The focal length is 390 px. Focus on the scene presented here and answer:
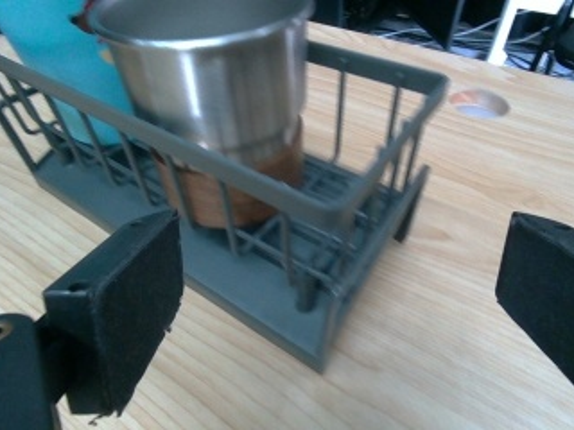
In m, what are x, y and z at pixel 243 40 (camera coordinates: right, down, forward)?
(-0.013, -0.052, 0.116)

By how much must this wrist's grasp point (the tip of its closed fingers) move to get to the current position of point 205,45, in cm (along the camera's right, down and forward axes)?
(-3.6, -5.8, 0.2)

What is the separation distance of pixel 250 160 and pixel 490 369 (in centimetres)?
14.2

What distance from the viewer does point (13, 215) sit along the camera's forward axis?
25.2 centimetres

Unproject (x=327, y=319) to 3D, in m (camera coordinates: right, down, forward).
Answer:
(0.016, 0.040, 0.148)

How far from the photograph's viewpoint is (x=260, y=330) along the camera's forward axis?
0.605ft

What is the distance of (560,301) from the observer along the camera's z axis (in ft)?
0.24

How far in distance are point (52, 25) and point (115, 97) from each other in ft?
0.13

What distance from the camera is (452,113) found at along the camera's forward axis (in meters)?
0.32

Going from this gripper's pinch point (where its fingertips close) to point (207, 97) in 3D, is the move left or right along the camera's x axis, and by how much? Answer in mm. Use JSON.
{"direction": "left", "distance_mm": 39}

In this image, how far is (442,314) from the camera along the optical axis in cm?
19.2

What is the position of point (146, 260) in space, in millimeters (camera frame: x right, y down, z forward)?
(-27, 9, 76)

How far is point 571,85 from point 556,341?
1.223ft

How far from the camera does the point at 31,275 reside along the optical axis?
219 millimetres

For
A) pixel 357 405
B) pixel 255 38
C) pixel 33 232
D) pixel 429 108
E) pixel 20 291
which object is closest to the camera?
pixel 255 38

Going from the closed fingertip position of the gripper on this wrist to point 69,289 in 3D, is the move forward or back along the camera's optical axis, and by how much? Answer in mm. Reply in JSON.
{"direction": "back", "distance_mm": 50}

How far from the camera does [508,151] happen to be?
0.28 meters

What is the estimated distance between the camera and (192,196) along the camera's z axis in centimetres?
17.2

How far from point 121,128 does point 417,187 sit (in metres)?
0.12

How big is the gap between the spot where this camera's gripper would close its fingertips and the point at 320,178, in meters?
0.10

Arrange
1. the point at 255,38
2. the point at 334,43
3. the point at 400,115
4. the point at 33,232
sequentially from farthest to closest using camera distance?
the point at 334,43, the point at 400,115, the point at 33,232, the point at 255,38

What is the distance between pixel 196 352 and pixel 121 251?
0.13m

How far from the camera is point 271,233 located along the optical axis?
19.4cm

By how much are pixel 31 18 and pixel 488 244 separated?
0.25 metres

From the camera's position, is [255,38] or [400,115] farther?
[400,115]

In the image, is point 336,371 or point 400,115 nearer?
point 336,371

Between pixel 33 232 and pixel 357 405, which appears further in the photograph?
pixel 33 232
